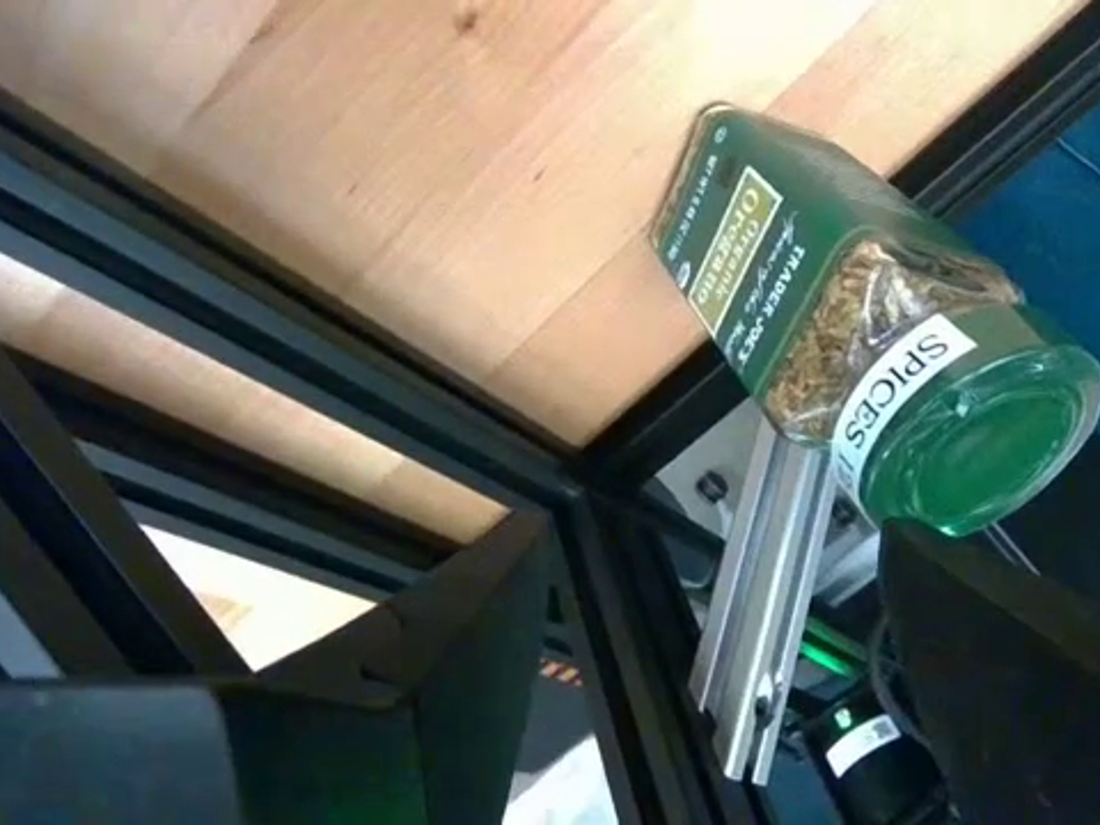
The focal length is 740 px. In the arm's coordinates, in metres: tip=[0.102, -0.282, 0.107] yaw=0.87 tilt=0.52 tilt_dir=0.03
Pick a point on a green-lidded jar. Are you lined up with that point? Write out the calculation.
Green-lidded jar: at (862, 344)
Spot straight below the gripper: (507, 218)
Error right in the picture ≈ 0.040 m
Error up in the picture ≈ 0.013 m, after correcting for the viewing angle (in raw pixels, the point is below the landing spot)
Picture right, in the arm's axes = (cos(yaw), sin(yaw)) = (cos(0.87), sin(0.87)) = (0.645, 0.764)
Picture up, in the arm's axes = (-sin(yaw), cos(yaw)) = (-0.764, 0.645)
Move = error right * picture right + error up * picture up = 0.040 * (0.645, 0.764) + 0.013 * (-0.764, 0.645) = (0.016, 0.039) m
Target = tip + move = (0.102, -0.282) + (0.016, 0.039) = (0.118, -0.243) m
Length of the move = sqrt(0.016^2 + 0.039^2) = 0.042 m
Lined up (within 0.02 m)? 0.042 >= 0.02, so no
